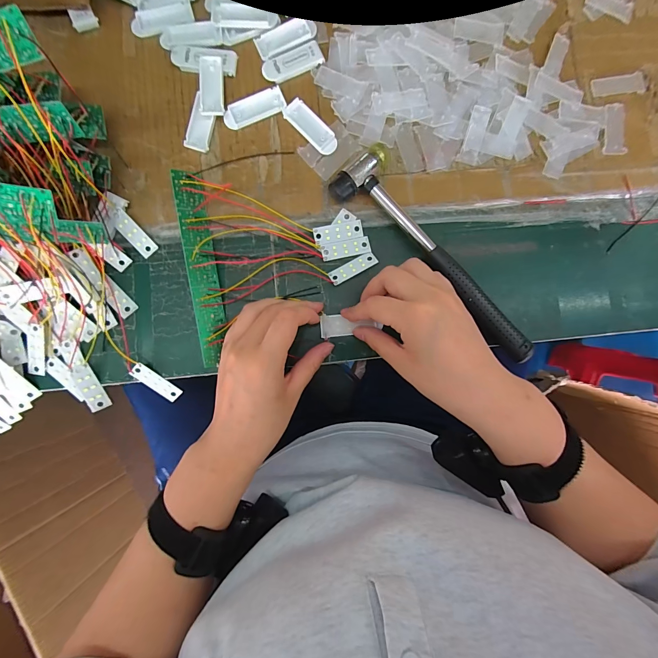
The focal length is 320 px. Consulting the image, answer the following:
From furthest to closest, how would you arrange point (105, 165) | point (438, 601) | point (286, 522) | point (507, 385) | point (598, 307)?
point (598, 307), point (105, 165), point (286, 522), point (507, 385), point (438, 601)

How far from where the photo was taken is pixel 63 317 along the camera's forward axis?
0.933ft

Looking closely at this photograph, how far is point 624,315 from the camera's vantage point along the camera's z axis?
31.2cm

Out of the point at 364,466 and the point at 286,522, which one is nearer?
the point at 286,522

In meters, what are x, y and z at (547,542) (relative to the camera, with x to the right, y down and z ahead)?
(0.140, 0.136, 0.206)

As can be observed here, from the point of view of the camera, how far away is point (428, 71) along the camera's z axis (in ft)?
0.969

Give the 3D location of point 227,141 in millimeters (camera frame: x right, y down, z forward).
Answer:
(-95, -175, 301)

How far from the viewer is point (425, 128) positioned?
30.7cm

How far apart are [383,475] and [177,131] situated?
38.0 centimetres

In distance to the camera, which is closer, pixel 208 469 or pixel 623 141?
pixel 208 469

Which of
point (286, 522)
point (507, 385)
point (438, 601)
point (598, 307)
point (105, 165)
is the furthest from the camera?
point (598, 307)

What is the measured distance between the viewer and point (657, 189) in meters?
0.313

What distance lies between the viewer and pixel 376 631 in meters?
0.151

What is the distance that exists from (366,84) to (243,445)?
1.080ft

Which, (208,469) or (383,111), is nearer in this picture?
(208,469)

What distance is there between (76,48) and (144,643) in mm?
496

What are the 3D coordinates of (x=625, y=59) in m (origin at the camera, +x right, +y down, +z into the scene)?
(0.290, -0.264, 0.316)

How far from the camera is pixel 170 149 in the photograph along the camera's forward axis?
11.83 inches

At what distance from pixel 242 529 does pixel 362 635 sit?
156mm

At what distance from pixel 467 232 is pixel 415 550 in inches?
10.45

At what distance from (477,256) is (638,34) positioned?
27.3 centimetres

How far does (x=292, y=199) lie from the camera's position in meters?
0.304

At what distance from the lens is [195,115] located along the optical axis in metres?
0.292
